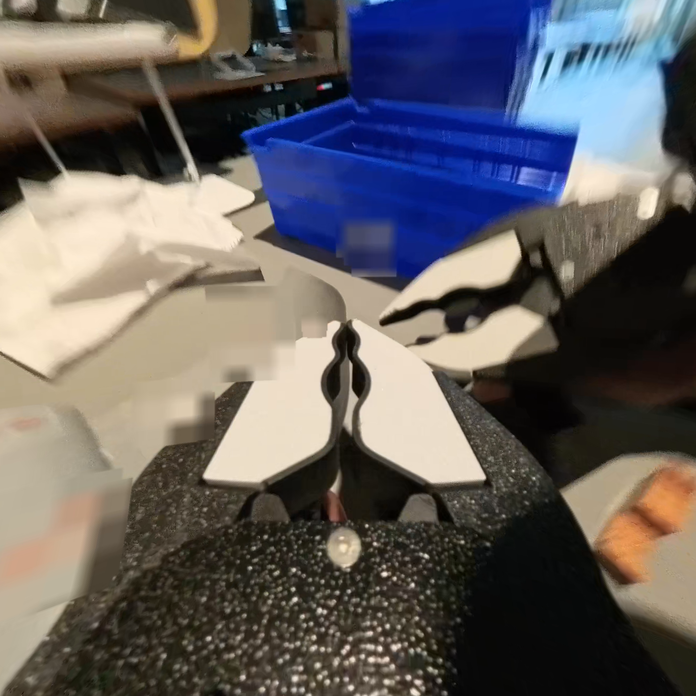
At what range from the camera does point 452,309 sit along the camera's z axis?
0.670ft

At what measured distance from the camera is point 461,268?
0.566 feet

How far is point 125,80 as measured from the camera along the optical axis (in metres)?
1.313

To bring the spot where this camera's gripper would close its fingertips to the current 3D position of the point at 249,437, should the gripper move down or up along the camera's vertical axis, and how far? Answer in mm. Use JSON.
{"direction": "down", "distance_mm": 33}

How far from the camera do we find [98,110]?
3.744ft

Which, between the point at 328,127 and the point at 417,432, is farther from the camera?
the point at 328,127

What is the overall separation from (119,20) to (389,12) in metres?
0.387

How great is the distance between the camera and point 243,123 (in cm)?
183.0

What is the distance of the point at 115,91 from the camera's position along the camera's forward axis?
120.5 centimetres

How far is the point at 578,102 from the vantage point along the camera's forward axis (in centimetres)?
300.9

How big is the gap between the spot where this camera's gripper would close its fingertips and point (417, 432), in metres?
0.078

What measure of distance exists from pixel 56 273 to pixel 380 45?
1.946 feet

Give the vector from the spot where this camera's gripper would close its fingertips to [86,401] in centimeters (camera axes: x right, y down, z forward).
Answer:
(-17.8, 4.7, 5.7)

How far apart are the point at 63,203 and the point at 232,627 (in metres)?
0.352

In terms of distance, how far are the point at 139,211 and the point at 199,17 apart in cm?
28.8

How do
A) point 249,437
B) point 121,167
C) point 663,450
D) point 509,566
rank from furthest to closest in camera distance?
point 121,167 → point 663,450 → point 249,437 → point 509,566

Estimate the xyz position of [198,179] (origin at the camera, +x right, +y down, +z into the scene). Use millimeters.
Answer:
(-220, -247, 429)

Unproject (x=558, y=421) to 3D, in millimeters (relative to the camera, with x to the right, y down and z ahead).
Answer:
(142, 50, 197)

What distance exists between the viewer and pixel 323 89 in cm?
209.2

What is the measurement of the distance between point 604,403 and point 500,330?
0.127m

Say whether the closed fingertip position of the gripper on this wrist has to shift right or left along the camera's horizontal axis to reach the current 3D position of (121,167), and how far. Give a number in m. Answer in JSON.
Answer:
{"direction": "left", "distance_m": 1.137}

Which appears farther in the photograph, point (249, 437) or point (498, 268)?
point (498, 268)

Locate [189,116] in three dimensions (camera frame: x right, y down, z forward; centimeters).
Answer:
(-73.2, -106.8, 134.8)

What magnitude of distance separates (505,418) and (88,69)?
242.1 centimetres

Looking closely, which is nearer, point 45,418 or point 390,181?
point 45,418

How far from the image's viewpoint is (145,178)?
163.5 centimetres

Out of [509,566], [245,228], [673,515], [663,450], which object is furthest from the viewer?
[245,228]
